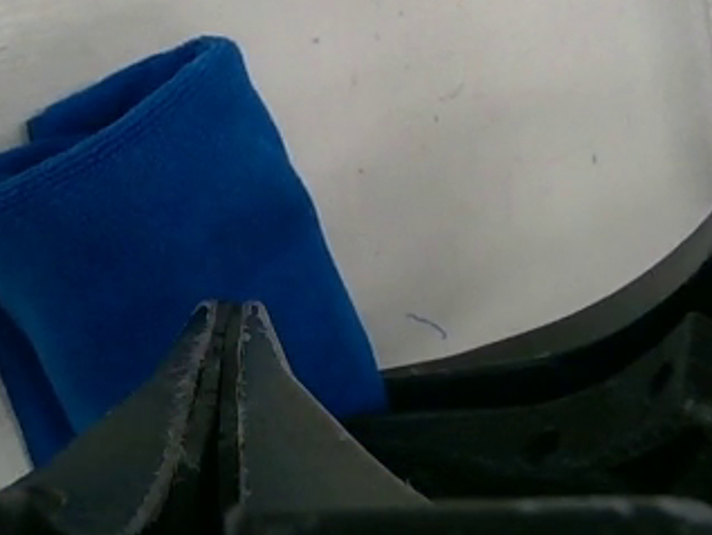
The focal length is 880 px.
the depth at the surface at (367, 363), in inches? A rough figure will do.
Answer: Approx. 9 inches
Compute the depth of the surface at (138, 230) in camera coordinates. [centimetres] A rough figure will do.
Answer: Approx. 19 centimetres
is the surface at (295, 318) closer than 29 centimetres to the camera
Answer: Yes
